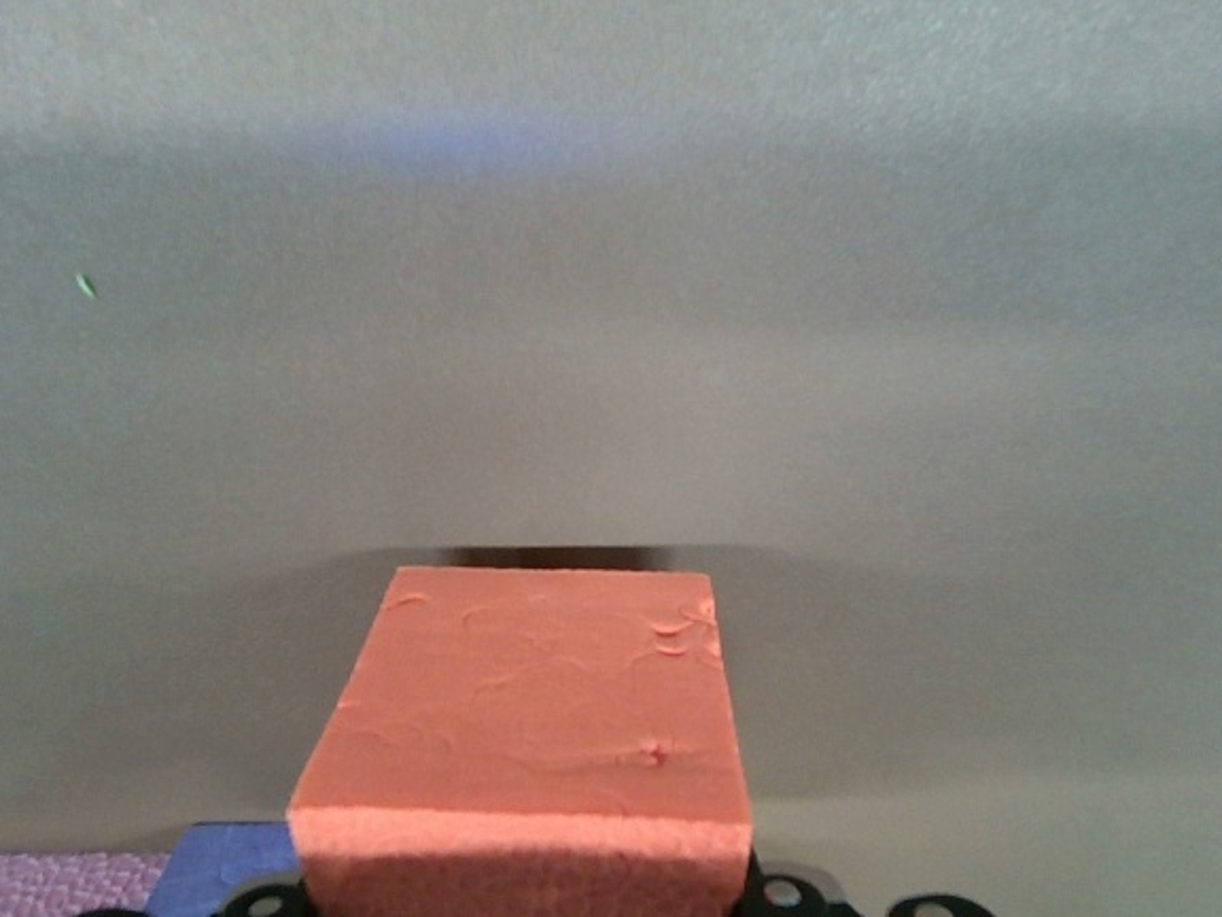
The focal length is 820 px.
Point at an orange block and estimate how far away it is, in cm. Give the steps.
Position in the image: (522, 816)
Edge pixels: (295, 792), (745, 792)
Apparent size = 745 - 295 = 450 px
Real size ~ 5.7 cm
Depth = focal length * real size / apparent size = 820 * 5.7 / 450 = 10.4 cm
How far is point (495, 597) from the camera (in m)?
0.140
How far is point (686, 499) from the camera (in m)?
0.167
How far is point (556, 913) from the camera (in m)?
0.108
